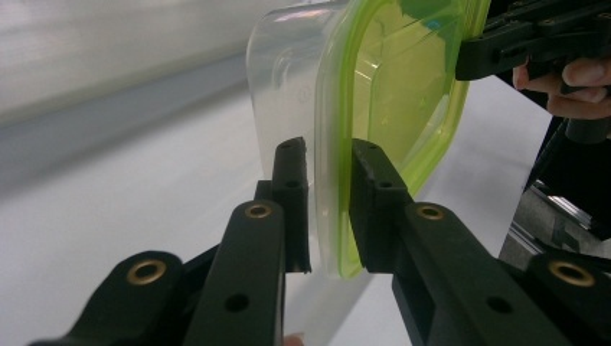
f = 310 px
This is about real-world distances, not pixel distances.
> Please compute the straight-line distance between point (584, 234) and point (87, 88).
202.0 cm
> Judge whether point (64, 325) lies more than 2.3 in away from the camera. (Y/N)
Y
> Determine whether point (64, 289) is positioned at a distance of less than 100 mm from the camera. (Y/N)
N
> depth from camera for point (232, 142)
23.8 cm
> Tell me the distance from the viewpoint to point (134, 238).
17.5 cm
